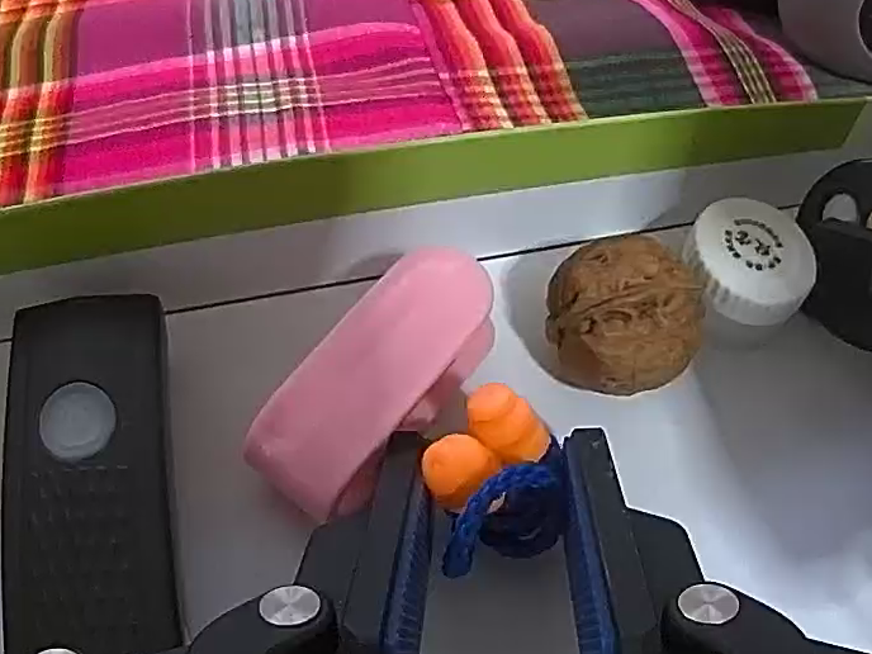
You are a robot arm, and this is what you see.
Input: Does the black remote miss out on being the less distant of it and the white cap at pixel 753,255 from the lens?
Output: no
Input: Someone says the black remote is nearer to the camera than the white cap at pixel 753,255. Are they right?
Output: yes
Input: To put the black remote dead centre, is aiming the camera a bit more to the left the correct fix?
Output: yes
Input: For the walnut to have a smaller x coordinate than the black remote, which way must the x-axis increase across the image: right or left?
Output: left
Input: If the walnut were pushed directly away from the centre of the photo, which way would it move in the image, left or right?
Output: right
